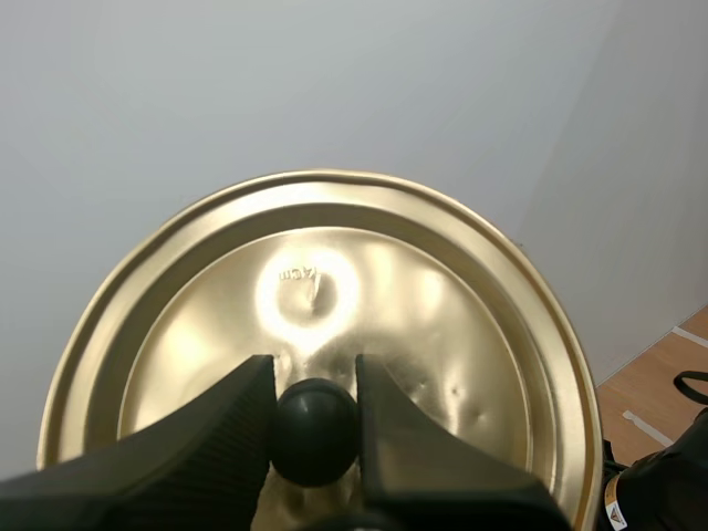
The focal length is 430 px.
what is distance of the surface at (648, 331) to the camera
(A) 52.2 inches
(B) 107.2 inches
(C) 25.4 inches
C
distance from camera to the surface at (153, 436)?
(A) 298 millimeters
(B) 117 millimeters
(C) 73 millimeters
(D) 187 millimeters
C
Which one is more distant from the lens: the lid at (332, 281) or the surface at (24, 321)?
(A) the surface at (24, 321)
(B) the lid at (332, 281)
A
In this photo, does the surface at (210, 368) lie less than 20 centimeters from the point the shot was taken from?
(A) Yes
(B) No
A
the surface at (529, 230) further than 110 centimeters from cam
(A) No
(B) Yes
A
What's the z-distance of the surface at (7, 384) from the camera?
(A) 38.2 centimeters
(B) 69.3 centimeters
A
